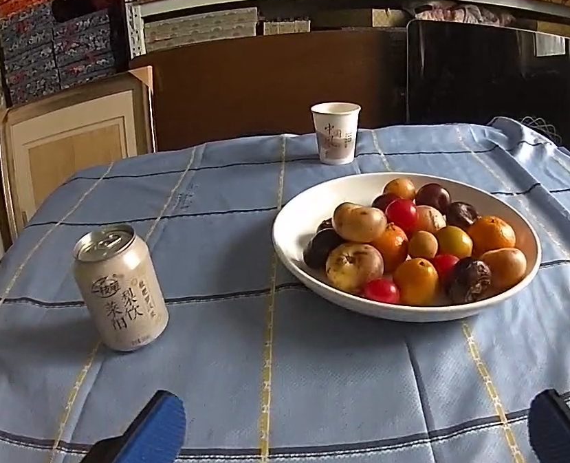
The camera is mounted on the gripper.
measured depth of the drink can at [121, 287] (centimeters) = 30.7
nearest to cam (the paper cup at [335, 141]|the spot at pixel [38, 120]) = paper cup at [335, 141]
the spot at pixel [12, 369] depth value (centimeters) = 32.3
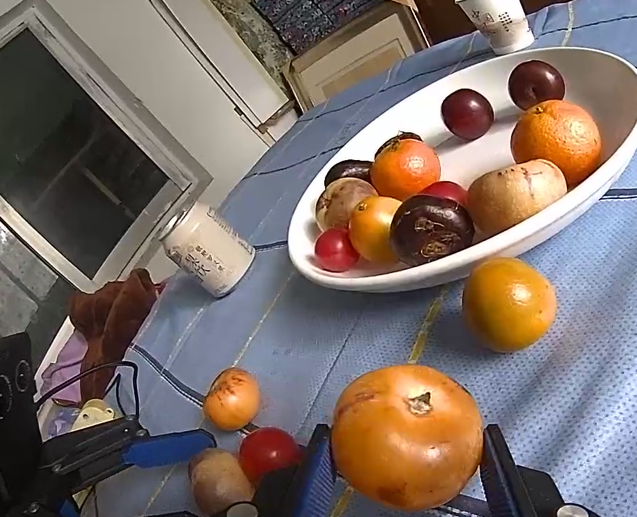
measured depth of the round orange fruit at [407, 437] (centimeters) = 9.8
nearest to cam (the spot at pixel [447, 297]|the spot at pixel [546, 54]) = spot at pixel [447, 297]
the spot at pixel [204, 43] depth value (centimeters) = 155.2
